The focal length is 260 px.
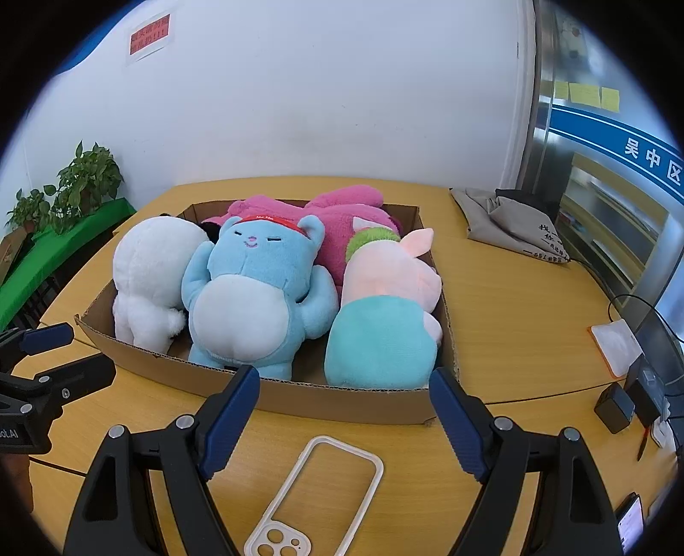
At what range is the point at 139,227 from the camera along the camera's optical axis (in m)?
0.250

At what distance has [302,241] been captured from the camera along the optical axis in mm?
269

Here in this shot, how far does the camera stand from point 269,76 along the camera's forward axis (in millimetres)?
603

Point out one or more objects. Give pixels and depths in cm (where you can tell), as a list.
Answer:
- clear phone case (316, 496)
- counter (513, 320): 34.9 cm
- grey cloth bag (509, 222): 51.7 cm

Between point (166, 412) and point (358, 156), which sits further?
point (358, 156)

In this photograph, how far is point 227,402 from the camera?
3.27 inches

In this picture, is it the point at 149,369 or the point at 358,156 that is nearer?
the point at 149,369

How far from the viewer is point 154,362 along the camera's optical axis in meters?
0.199

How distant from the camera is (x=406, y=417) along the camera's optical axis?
0.220m

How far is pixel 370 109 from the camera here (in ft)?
2.225

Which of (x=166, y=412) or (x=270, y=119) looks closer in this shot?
(x=166, y=412)

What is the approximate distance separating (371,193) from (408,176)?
1.736ft

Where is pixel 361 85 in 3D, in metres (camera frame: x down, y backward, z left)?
(-0.655, -0.624, -0.056)

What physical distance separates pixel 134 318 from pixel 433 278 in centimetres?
33.4

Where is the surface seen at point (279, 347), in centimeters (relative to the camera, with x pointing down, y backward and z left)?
(4.6, -23.2, 5.8)

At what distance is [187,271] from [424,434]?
309 millimetres

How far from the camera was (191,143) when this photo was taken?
0.748 metres

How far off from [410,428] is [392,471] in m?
0.049
